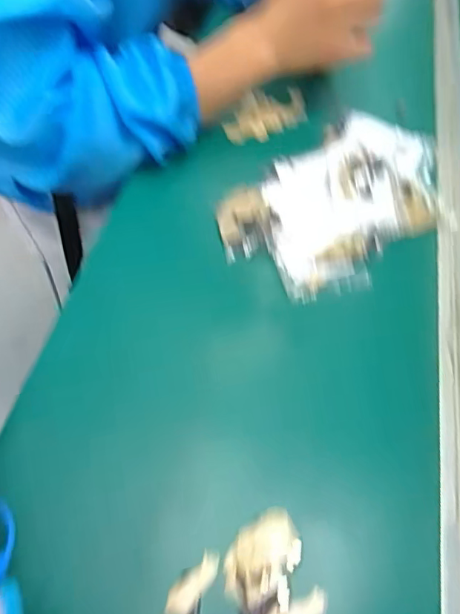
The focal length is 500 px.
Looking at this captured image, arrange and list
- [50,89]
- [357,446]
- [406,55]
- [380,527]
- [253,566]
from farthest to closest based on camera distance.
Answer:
1. [406,55]
2. [357,446]
3. [380,527]
4. [50,89]
5. [253,566]

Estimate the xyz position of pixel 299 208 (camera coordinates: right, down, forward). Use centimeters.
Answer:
(6.7, -8.9, 46.8)

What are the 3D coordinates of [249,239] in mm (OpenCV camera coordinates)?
(20, -58, 453)

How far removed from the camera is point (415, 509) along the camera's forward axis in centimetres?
57.6

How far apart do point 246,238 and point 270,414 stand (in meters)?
0.304

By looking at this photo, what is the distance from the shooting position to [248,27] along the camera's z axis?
1.675 ft

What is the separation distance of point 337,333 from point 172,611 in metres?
0.448

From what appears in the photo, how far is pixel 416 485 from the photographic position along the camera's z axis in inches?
23.28

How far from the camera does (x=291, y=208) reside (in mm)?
469

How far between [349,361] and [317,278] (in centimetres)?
26.1

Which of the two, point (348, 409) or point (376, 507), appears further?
point (348, 409)

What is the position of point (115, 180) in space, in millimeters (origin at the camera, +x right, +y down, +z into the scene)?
(-107, -119, 501)

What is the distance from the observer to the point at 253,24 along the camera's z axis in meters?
0.508

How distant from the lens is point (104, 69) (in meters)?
0.465

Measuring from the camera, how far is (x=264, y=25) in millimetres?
507

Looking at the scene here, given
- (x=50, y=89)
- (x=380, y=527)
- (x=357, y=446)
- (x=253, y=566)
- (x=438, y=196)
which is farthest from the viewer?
(x=357, y=446)

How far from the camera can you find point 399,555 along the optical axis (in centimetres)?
54.6

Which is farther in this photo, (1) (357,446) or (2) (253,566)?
(1) (357,446)

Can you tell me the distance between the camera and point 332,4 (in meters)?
0.486

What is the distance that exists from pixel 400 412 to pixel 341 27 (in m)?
0.448

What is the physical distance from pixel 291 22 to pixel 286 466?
50.5 cm

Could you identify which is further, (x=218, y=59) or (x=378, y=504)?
(x=378, y=504)

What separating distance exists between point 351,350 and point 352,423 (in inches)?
3.87
